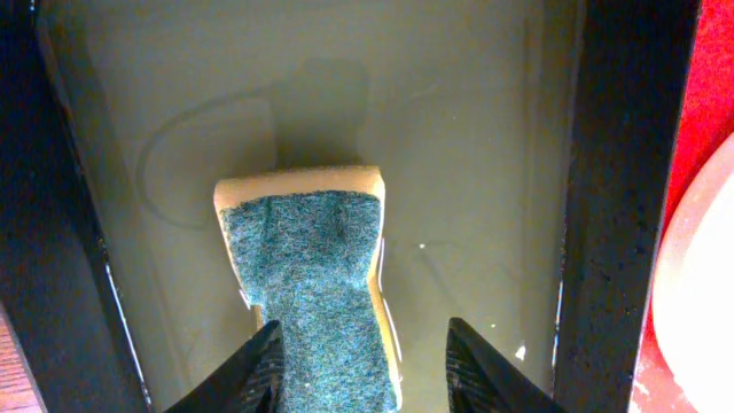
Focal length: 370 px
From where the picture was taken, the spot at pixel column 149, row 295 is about 14 cm away.
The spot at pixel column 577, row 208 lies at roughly 14 cm from the camera.
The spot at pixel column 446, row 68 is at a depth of 13 cm.
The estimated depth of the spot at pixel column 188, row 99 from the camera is 12 cm.
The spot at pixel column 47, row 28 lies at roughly 11 cm from the camera.
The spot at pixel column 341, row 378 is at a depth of 13 cm.
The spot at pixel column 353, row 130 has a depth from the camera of 13 cm.
